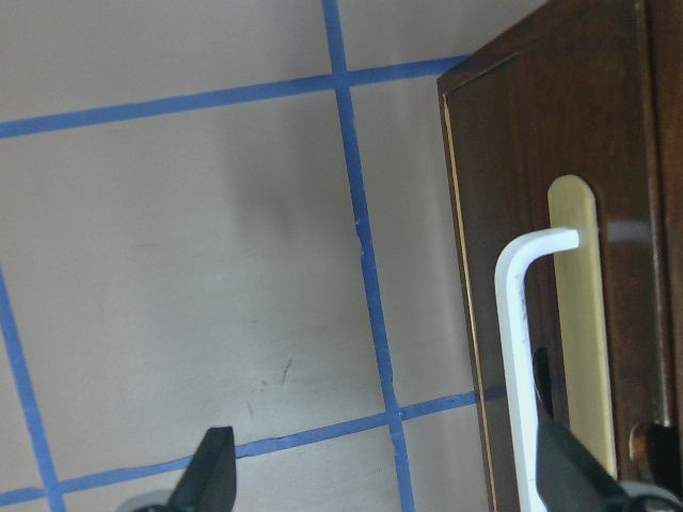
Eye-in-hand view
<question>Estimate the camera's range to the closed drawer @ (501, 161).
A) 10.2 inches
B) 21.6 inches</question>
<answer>A</answer>
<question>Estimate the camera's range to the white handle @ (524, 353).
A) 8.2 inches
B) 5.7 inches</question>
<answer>A</answer>
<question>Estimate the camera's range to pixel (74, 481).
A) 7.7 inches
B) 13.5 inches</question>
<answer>B</answer>
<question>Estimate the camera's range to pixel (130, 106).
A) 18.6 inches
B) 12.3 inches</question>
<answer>B</answer>
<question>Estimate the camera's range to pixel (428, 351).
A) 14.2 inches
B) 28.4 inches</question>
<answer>A</answer>
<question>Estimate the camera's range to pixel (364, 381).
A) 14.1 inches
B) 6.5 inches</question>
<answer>A</answer>
